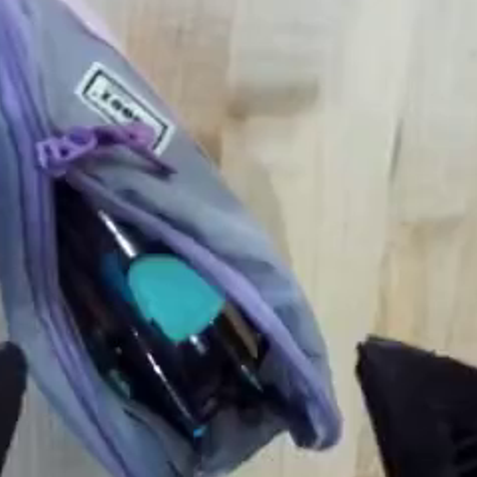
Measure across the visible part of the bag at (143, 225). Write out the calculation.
True size ~ 9.4 cm
Edge pixels: (7, 313), (219, 178)
Size in the image = sqrt((219 - 7)**2 + (313 - 178)**2) = 251 px
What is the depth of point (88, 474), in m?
0.372
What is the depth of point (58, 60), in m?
0.263
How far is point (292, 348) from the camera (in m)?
0.266
